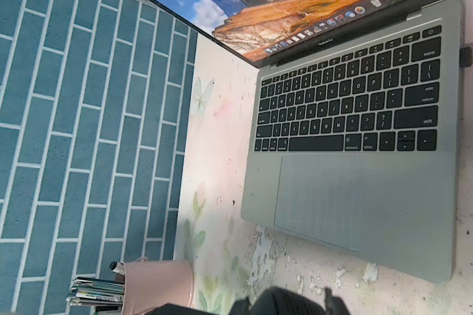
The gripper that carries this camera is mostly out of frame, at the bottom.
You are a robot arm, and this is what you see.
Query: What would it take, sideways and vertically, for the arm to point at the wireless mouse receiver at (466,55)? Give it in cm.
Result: 14.6 cm right, 2.2 cm up.
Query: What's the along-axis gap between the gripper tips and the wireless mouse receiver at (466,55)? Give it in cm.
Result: 19.3 cm.
